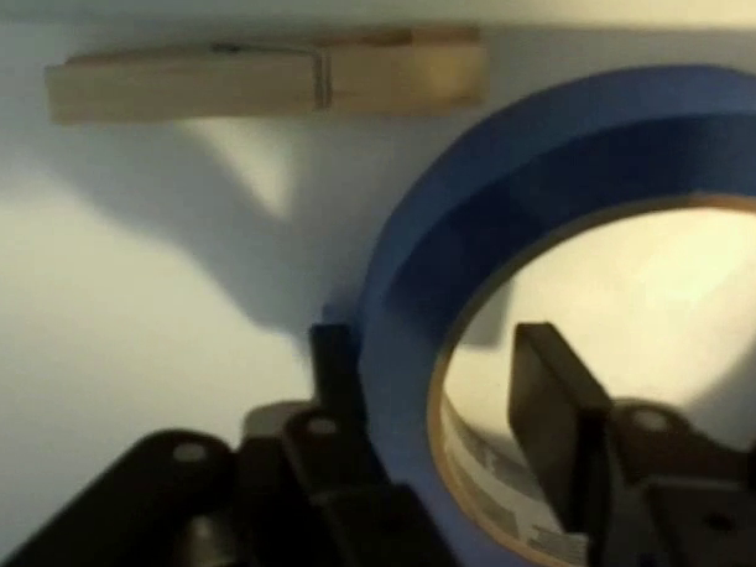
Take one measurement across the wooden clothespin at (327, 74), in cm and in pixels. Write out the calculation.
Actual size ≈ 7.1 cm
Edges: (46, 88), (487, 67)
Apparent size = sqrt((487 - 46)^2 + (88 - 67)^2) = 441 px
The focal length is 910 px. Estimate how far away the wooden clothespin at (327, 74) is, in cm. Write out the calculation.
Depth = focal length * actual size / apparent size = 910 * 7.1 / 441 = 14.7 cm
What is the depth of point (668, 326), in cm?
17.0
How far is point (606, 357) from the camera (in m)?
0.174
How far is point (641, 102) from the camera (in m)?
0.134
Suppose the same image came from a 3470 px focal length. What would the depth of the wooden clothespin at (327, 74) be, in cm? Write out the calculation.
Depth = focal length * actual size / apparent size = 3470 * 7.1 / 441 = 55.9 cm
